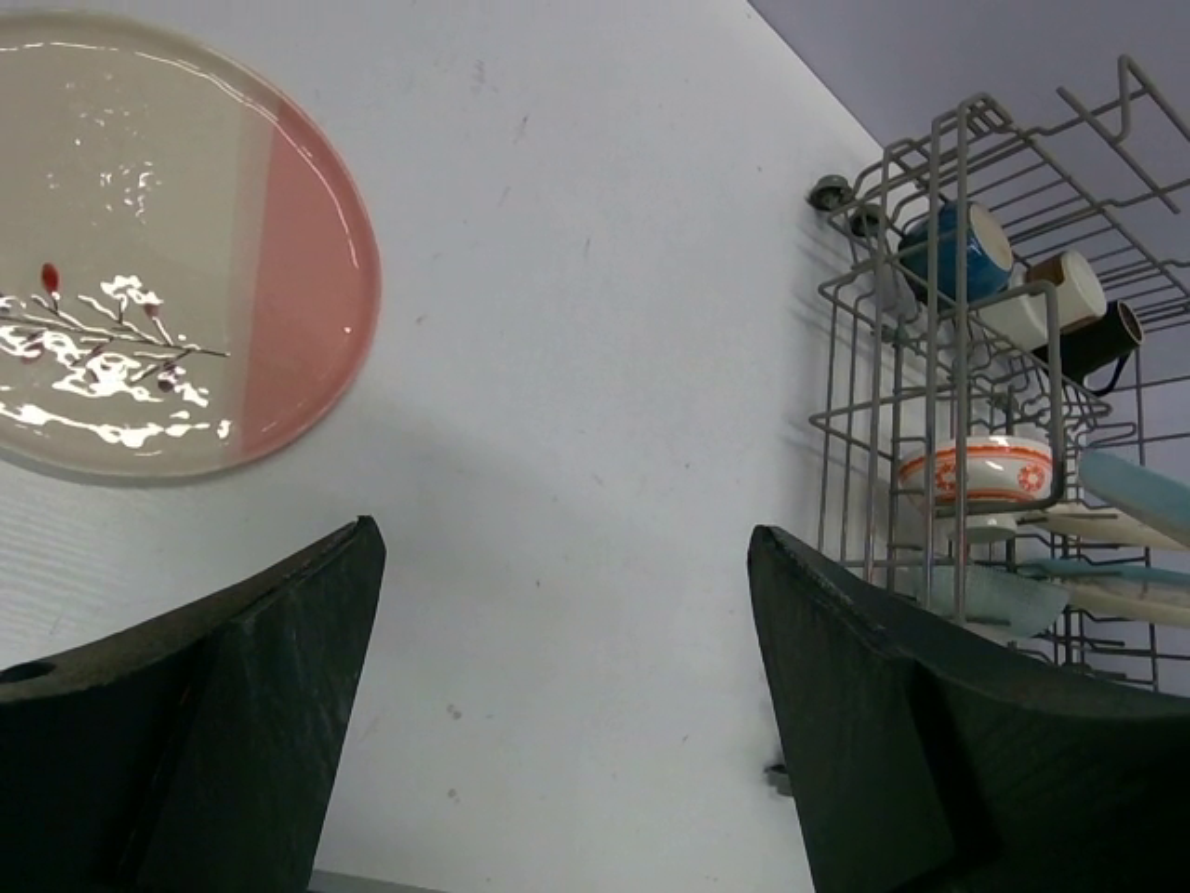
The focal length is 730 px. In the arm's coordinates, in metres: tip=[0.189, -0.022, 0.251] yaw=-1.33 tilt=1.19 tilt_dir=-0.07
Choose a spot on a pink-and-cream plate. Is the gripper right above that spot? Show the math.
Pink-and-cream plate: pixel (192, 261)
Where the gripper would land: (278, 570)
Gap right in the image ≈ -0.052 m
Gap up in the image ≈ 0.139 m
Image right, in the arm's axes = (cos(yaw), sin(yaw)) = (cos(-1.33), sin(-1.33)) = (0.238, -0.971)
Image up, in the arm's axes = (-sin(yaw), cos(yaw)) = (0.971, 0.238)
Move = gap right × image right + gap up × image up = -0.052 × (0.238, -0.971) + 0.139 × (0.971, 0.238) = (0.123, 0.084) m
Target = tip + move = (0.189, -0.022) + (0.123, 0.084) = (0.312, 0.062) m
Length of the move = √(0.123² + 0.084²) = 0.149 m
Lined up (within 0.02 m)? 0.149 ≥ 0.02, so no
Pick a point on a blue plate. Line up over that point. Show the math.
Blue plate: pixel (1146, 493)
Where the gripper would land: (278, 570)
Gap right in the image ≈ 0.288 m
Gap up in the image ≈ 0.033 m
Image right, in the arm's axes = (cos(yaw), sin(yaw)) = (cos(-1.33), sin(-1.33)) = (0.238, -0.971)
Image up, in the arm's axes = (-sin(yaw), cos(yaw)) = (0.971, 0.238)
Move = gap right × image right + gap up × image up = 0.288 × (0.238, -0.971) + 0.033 × (0.971, 0.238) = (0.101, -0.272) m
Target = tip + move = (0.189, -0.022) + (0.101, -0.272) = (0.290, -0.294) m
Length of the move = √(0.101² + (-0.272)²) = 0.290 m
Lined up already (within 0.02 m)? 0.290 ≥ 0.02, so no
